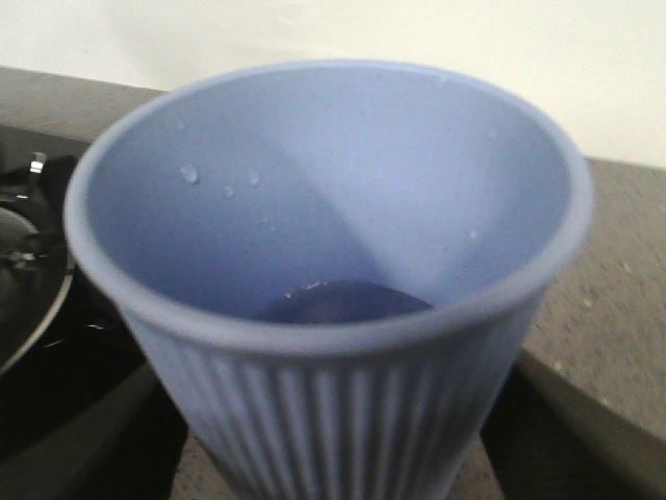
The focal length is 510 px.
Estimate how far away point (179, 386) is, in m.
0.082
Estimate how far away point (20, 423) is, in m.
0.205
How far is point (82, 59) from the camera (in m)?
0.461
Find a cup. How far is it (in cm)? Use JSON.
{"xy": [255, 184], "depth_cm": 13.6}
